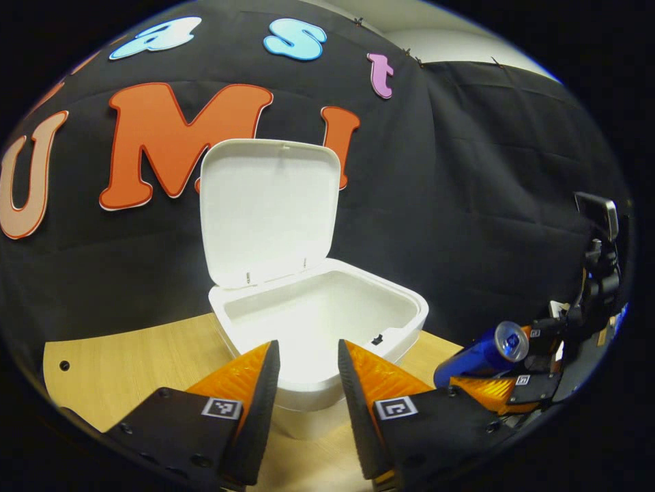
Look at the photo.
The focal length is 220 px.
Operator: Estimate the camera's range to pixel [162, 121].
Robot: That's 28.6cm.
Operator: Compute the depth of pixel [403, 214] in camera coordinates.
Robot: It's 85.6cm away.
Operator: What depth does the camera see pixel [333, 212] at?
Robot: That's 34.4cm.
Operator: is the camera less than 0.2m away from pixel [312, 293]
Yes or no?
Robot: No
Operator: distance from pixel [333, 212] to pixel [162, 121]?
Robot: Straight line: 42.7cm.
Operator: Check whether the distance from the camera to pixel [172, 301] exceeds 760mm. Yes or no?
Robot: No
